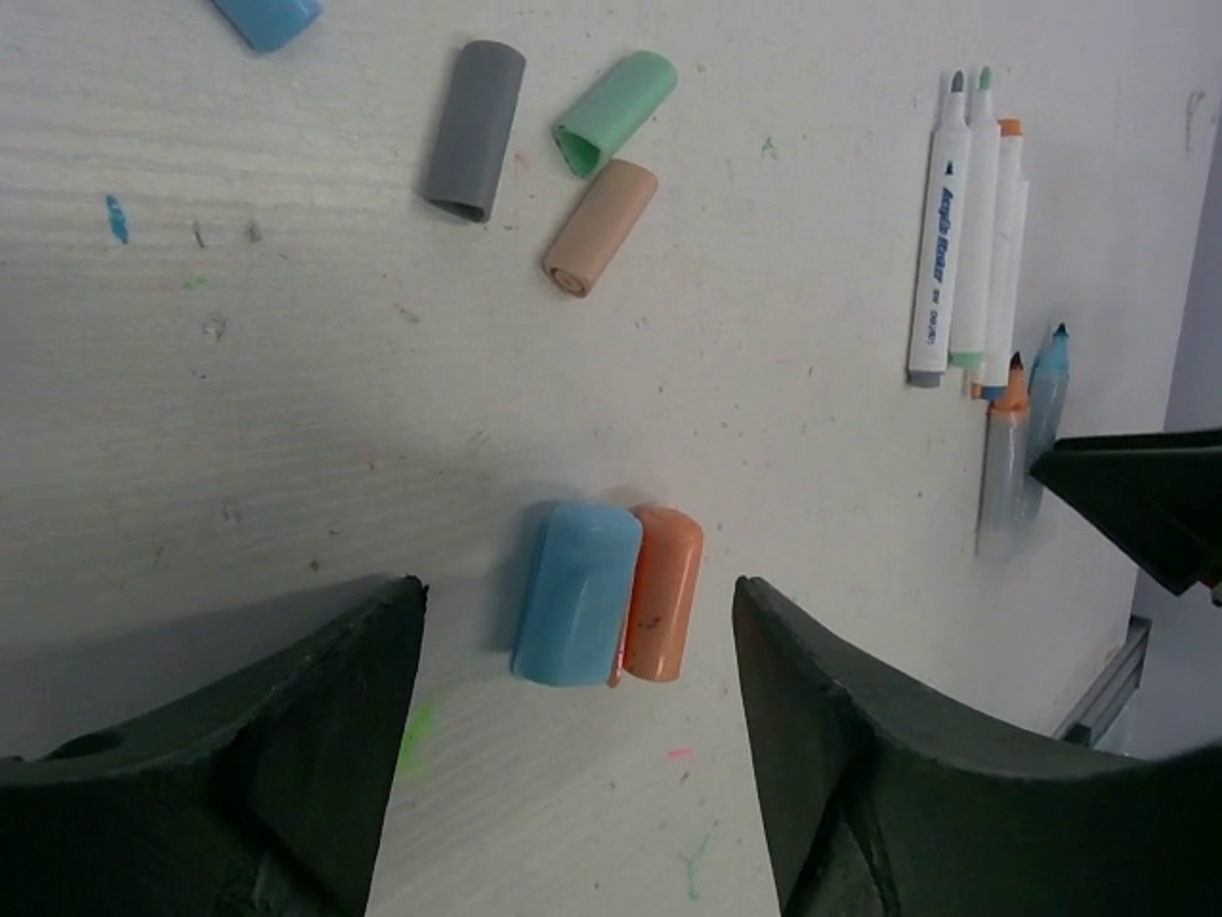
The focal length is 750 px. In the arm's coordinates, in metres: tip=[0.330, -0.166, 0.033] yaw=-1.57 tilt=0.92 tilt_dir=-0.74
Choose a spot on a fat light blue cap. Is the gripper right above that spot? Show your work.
Fat light blue cap: pixel (577, 591)
Going straight down, the gripper lands at: (506, 554)
Gap right in the image ≈ 0.007 m
Gap up in the image ≈ -0.006 m
Image right, in the arm's axes = (cos(yaw), sin(yaw)) = (cos(-1.57), sin(-1.57)) = (0.001, -1.000)
Image up, in the arm's axes = (-sin(yaw), cos(yaw)) = (1.000, 0.001)
Move = gap right × image right + gap up × image up = 0.007 × (0.001, -1.000) + (-0.006) × (1.000, 0.001) = (-0.006, -0.007) m
Goal = tip + move = (0.330, -0.166) + (-0.006, -0.007) = (0.324, -0.173) m
Length of the move = √((-0.006)² + (-0.007)²) = 0.009 m
Lined up (within 0.02 m)? 0.009 < 0.02, so yes
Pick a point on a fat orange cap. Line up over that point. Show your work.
Fat orange cap: pixel (661, 591)
Going straight down, the gripper lands at: (506, 554)
Gap right in the image ≈ 0.031 m
Gap up in the image ≈ -0.012 m
Image right, in the arm's axes = (cos(yaw), sin(yaw)) = (cos(-1.57), sin(-1.57)) = (0.001, -1.000)
Image up, in the arm's axes = (-sin(yaw), cos(yaw)) = (1.000, 0.001)
Move = gap right × image right + gap up × image up = 0.031 × (0.001, -1.000) + (-0.012) × (1.000, 0.001) = (-0.012, -0.031) m
Goal = tip + move = (0.330, -0.166) + (-0.012, -0.031) = (0.318, -0.197) m
Length of the move = √((-0.012)² + (-0.031)²) = 0.033 m
Lined up to begin with (within 0.02 m)? 0.033 ≥ 0.02, so no
